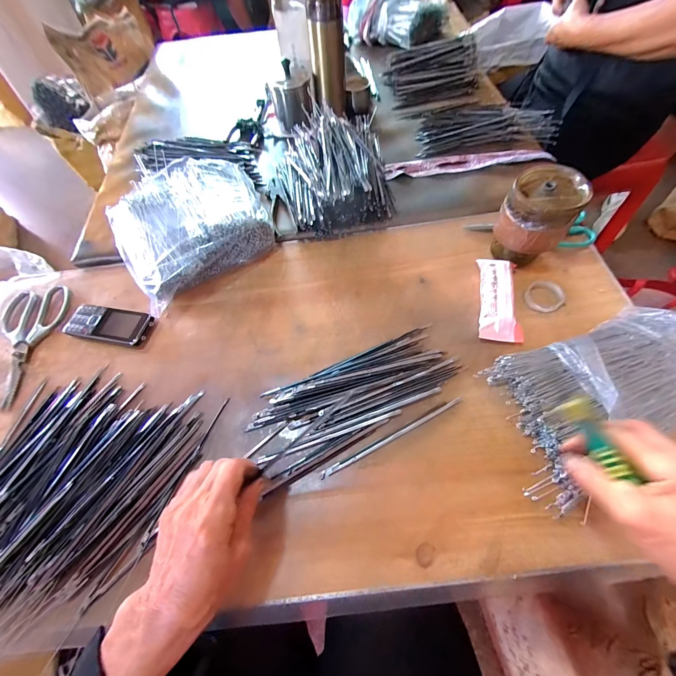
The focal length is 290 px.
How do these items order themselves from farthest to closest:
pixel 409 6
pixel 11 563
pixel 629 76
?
pixel 409 6 > pixel 629 76 > pixel 11 563

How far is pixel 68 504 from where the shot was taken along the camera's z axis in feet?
1.015

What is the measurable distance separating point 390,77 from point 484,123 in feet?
0.924

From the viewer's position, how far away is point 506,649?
1.943ft

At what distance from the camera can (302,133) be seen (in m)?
0.547

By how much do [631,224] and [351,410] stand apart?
1.694 meters

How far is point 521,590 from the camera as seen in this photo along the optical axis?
55.9 centimetres

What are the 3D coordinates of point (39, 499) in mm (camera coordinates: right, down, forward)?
(-326, 177, 315)

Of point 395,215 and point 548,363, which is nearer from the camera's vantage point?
point 548,363

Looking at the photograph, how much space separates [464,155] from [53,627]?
2.754ft

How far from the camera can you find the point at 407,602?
0.887 ft

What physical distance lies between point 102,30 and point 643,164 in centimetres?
187.1

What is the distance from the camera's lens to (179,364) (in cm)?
40.5

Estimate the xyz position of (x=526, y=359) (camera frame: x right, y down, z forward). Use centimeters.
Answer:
(22.2, 2.5, 34.1)

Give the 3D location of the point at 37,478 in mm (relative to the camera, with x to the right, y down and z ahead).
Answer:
(-338, 158, 324)

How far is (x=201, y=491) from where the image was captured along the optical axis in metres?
0.244

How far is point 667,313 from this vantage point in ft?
1.086

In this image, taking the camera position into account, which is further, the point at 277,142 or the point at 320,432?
the point at 277,142

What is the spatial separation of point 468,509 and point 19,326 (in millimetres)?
652

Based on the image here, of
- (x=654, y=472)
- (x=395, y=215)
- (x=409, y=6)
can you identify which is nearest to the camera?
(x=654, y=472)

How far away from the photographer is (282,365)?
39.0 cm

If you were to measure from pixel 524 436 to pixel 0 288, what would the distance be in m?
0.798

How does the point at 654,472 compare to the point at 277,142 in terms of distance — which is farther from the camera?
the point at 277,142
